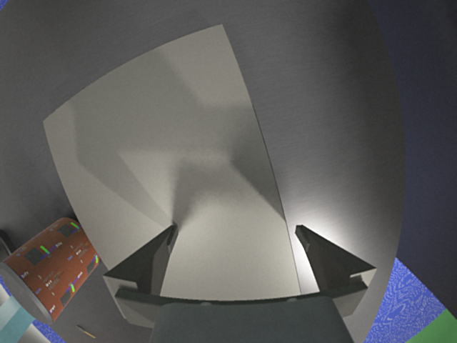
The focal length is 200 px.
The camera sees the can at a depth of 10.9cm.
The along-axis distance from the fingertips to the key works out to 2.6cm.
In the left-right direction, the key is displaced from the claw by 31.7cm to the left.
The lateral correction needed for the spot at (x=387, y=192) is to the right.
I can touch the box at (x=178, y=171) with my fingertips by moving 4.1cm to the left, 4.6cm up and 0.1cm forward.
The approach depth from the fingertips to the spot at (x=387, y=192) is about 3.1cm.
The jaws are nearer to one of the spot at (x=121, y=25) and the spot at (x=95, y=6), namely the spot at (x=121, y=25).
